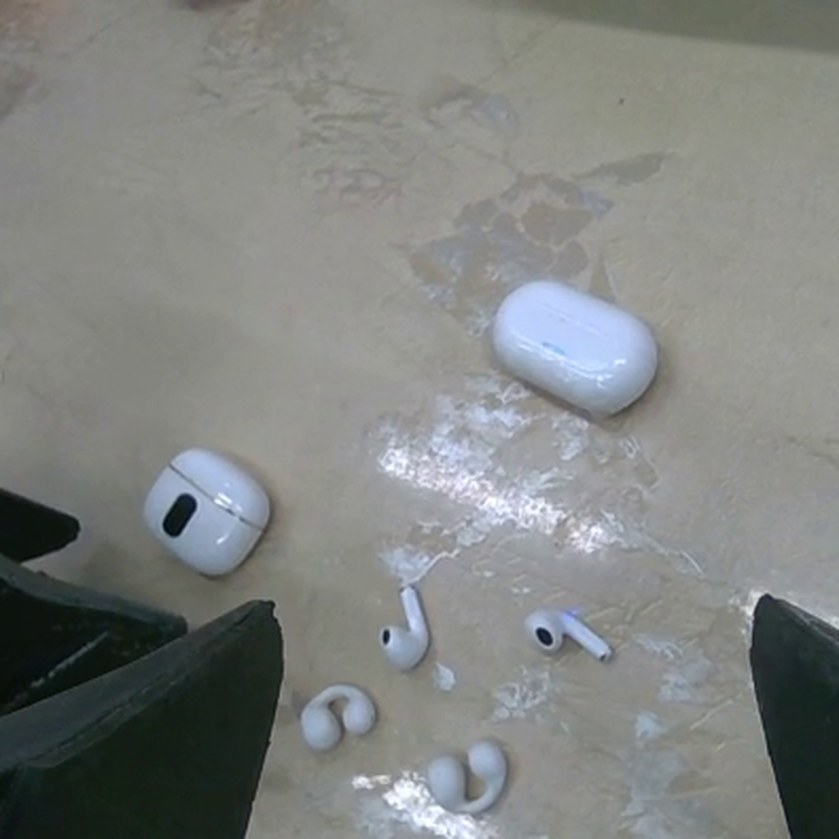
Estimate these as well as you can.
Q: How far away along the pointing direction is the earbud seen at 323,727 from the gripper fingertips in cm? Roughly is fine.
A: 5cm.
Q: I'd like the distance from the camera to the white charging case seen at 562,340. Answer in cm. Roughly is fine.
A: 31cm.
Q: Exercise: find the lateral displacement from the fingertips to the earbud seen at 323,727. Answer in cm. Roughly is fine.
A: Left by 7cm.
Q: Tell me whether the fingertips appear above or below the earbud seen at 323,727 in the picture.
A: Above.
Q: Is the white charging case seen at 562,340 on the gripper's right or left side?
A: Right.
